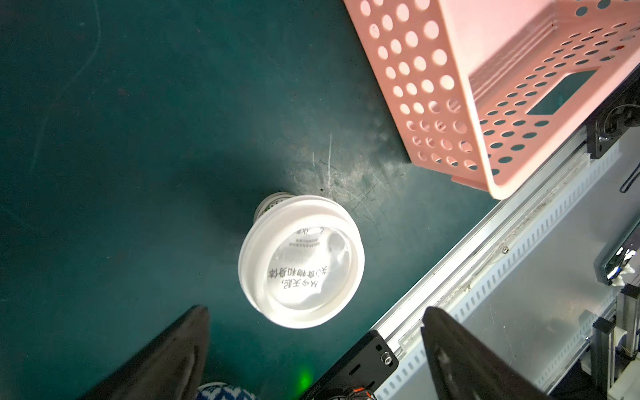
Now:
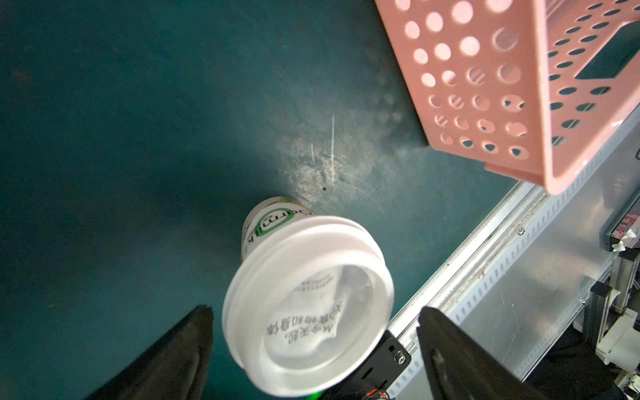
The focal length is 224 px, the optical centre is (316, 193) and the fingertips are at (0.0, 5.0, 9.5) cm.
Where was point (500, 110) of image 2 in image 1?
[453, 132]
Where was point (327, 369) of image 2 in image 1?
[312, 314]
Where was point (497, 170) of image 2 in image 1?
[459, 180]
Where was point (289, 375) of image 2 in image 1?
[284, 313]
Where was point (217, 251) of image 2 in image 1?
[234, 231]
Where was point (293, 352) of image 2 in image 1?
[288, 298]
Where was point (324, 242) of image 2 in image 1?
[314, 209]
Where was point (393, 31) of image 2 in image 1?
[378, 73]
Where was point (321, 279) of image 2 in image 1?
[310, 240]
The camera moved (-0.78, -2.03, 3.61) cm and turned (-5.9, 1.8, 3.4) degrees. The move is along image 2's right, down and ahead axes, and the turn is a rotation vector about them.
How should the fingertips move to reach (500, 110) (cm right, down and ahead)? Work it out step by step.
Match in image 1: (453, 132)
Lens distortion: small
Without the rotation = (453, 132) rotated by (5.9, -1.8, -3.4) degrees = (444, 100)
Parallax in x = 444 − 500 = -56 px
Pixels from centre = 444 − 316 = 128 px
Depth = (focal length × move right − pixels from centre × move ahead) ÷ parallax = (224 × (-0.78) − 128 × 3.61) ÷ (-56) = (-174.72 − 462.08) ÷ (-56) = -636.8 ÷ (-56) = 11.4 cm
Right of the camera ≈ 9.4 cm
Down from the camera ≈ -4.0 cm
Offset = (right, down, depth) − fingertips = (9.4, -4.0, 11.4) − (0.0, 5.0, 9.5) = (9.4, -9.0, 1.9) cm
Between the fingers? no
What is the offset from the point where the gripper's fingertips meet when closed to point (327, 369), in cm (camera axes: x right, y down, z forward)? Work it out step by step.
Match in image 1: (312, 314)
Lens distortion: small
Without the rotation = (312, 314) rotated by (5.9, -1.8, -3.4) degrees = (311, 286)
Parallax in y = 286 − 369 = -83 px
Pixels from centre = 286 − 193 = 93 px
Depth = (focal length × move down − pixels from centre × move ahead) ÷ parallax = (224 × (-2.03) − 93 × 3.61) ÷ (-83) = (-454.72 − 335.73) ÷ (-83) = -790.45 ÷ (-83) = 9.5 cm
Right of the camera ≈ 0.5 cm
Down from the camera ≈ 7.0 cm
Offset = (right, down, depth) − fingertips = (0.5, 7.0, 9.5) − (0.0, 5.0, 9.5) = (0.5, 2.0, 0.0) cm
Between the fingers? maybe
